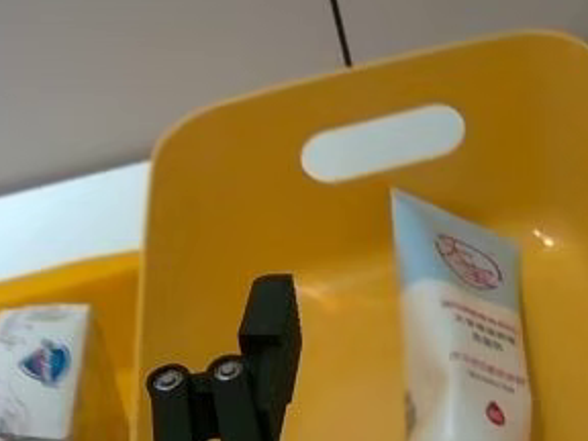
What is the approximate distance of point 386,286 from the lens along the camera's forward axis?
38.3 centimetres

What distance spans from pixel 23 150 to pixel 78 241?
0.212ft

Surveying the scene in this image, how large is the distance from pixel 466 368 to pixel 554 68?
0.132m

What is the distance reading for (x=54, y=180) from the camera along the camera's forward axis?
0.519 metres

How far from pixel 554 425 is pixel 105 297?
0.648 feet

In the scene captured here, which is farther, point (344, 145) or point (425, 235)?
point (344, 145)

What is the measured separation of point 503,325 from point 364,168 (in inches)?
6.93

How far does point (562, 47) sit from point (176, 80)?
0.755ft

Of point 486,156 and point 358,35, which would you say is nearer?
point 486,156

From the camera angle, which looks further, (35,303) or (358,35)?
(358,35)

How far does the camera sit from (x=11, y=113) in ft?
1.562

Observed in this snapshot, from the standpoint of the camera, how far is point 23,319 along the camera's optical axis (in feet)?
0.945

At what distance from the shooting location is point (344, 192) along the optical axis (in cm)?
36.2

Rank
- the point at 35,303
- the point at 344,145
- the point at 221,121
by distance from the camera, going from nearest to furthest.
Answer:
the point at 221,121
the point at 35,303
the point at 344,145

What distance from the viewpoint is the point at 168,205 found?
0.321m

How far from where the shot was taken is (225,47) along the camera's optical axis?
0.452 m

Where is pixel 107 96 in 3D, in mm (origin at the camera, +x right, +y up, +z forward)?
(-103, 70, 474)

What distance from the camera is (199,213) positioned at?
34.0cm

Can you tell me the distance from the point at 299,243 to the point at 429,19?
0.522ft

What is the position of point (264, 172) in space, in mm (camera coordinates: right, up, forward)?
(-11, 20, 347)

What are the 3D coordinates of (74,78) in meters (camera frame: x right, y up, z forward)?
(-0.117, 0.078, 0.462)

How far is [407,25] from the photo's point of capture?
0.446 metres

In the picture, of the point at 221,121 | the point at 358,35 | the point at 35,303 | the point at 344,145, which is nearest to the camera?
the point at 221,121
